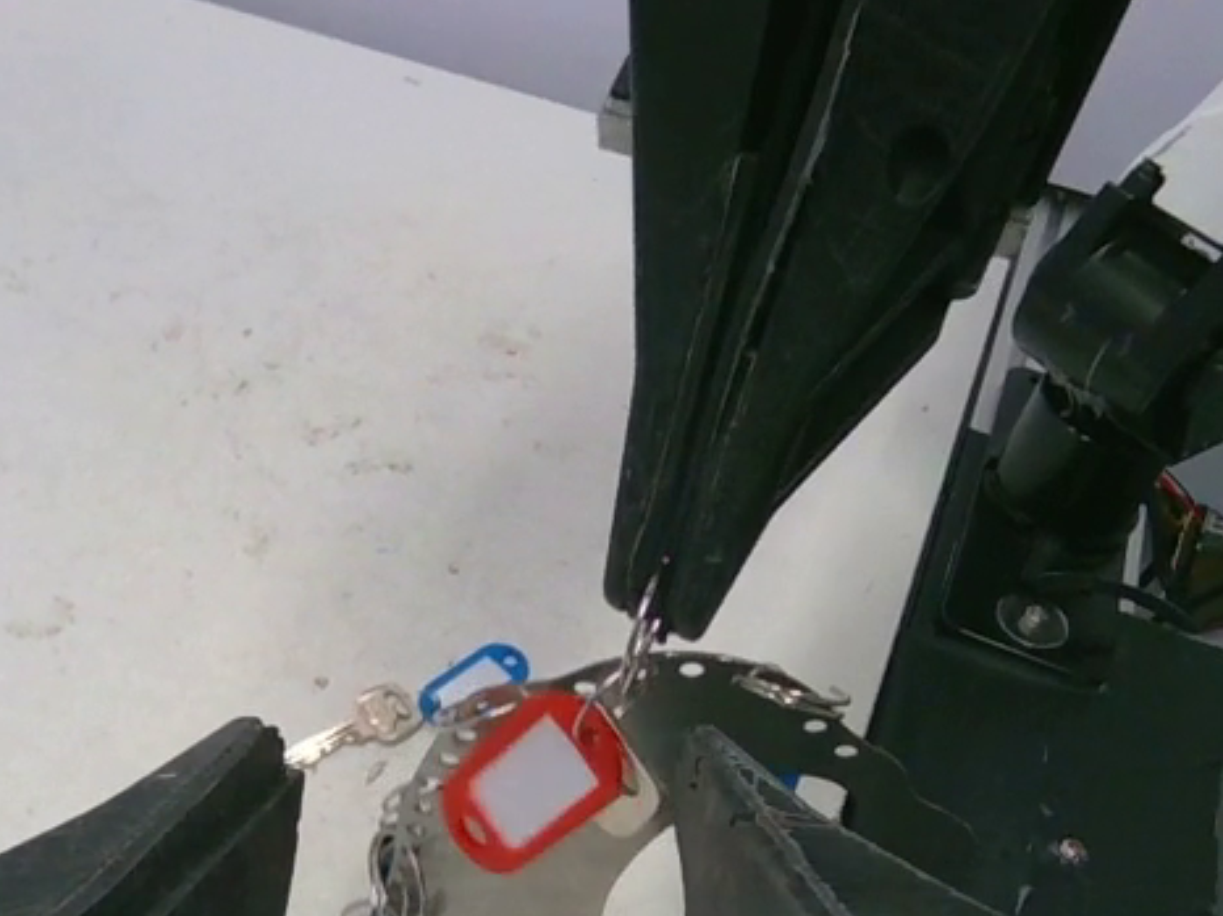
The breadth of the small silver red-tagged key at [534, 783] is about 0.021 m.
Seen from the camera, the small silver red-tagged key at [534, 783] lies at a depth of 0.190 m.
